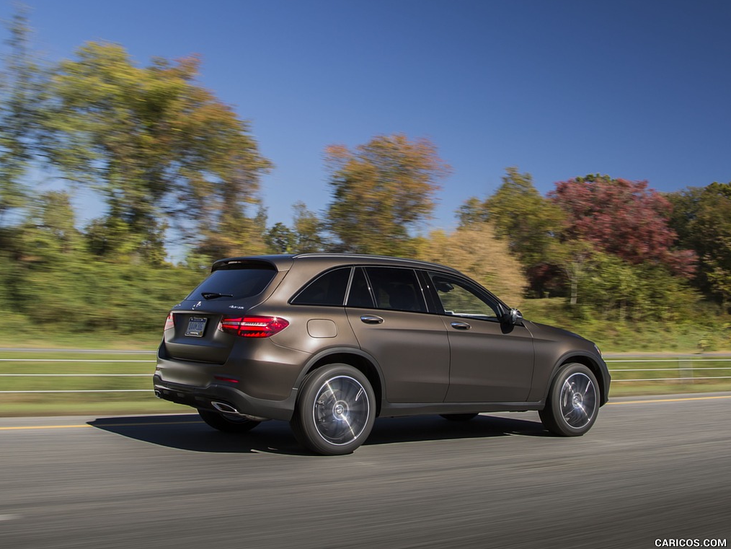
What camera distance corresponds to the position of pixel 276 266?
7.04m

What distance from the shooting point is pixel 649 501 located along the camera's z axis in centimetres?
563

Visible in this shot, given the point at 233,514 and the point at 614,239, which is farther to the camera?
the point at 614,239

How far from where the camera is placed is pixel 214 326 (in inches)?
270

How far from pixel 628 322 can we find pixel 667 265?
6.32m

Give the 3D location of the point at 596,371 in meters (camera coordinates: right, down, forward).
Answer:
(2.83, 1.19, 9.24)

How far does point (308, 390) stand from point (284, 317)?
694mm

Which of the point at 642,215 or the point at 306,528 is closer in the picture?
the point at 306,528

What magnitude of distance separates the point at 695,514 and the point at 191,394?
4242mm

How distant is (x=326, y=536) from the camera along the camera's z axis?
14.8 ft

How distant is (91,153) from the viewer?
22.5 m

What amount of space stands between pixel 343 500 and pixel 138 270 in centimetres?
1799

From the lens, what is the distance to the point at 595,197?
1552 inches

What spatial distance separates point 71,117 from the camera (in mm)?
22155

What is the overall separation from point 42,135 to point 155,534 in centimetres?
1989

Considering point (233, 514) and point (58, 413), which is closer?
point (233, 514)

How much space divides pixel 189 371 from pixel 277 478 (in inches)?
58.4

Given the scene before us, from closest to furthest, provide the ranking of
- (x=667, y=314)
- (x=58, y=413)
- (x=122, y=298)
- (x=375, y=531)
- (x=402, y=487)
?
(x=375, y=531)
(x=402, y=487)
(x=58, y=413)
(x=122, y=298)
(x=667, y=314)

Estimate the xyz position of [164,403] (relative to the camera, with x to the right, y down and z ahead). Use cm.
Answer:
(-302, 194, 1133)

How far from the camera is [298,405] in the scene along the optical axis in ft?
22.2

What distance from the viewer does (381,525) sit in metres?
4.79

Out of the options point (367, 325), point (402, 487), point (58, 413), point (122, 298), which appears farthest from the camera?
point (122, 298)

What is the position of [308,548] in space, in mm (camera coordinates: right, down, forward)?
(-320, 1550, 4267)
